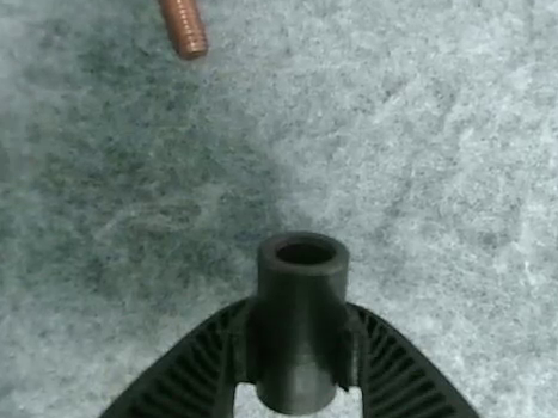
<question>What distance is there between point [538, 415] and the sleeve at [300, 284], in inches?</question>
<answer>4.0 in.</answer>
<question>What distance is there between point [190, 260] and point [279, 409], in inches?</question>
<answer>2.1 in.</answer>
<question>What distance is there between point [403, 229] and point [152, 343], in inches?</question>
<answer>3.0 in.</answer>
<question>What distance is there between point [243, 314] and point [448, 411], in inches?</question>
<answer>1.8 in.</answer>
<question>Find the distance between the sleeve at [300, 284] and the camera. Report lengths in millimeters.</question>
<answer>100 mm.</answer>
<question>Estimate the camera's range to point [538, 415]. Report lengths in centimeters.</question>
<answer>15.3 cm.</answer>
